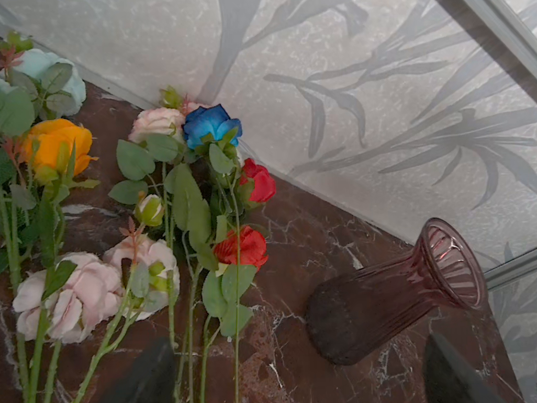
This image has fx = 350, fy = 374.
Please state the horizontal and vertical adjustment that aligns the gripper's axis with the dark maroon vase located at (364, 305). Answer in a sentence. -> Go 83 millimetres to the right and 250 millimetres down.
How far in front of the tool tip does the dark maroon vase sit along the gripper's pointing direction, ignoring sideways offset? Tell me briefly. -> 237 millimetres forward.
